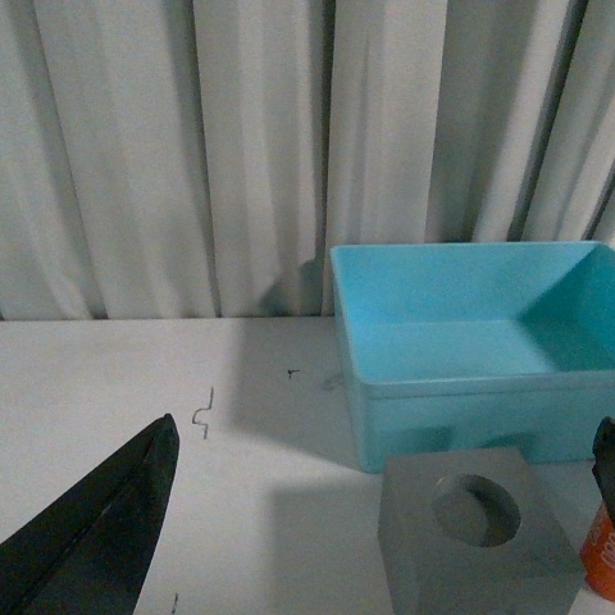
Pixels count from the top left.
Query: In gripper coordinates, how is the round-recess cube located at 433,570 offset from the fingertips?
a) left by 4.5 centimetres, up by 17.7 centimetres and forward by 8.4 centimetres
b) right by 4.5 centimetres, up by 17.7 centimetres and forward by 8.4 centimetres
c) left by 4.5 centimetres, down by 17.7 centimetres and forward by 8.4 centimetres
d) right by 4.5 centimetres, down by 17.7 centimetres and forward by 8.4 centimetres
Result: d) right by 4.5 centimetres, down by 17.7 centimetres and forward by 8.4 centimetres
